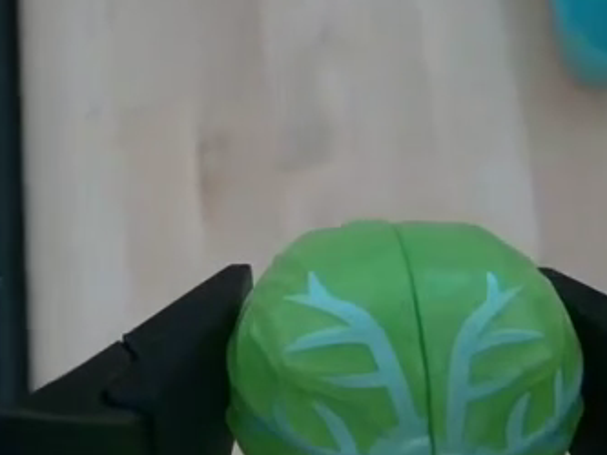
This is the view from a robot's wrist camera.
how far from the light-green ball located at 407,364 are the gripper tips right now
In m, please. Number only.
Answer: 0.039
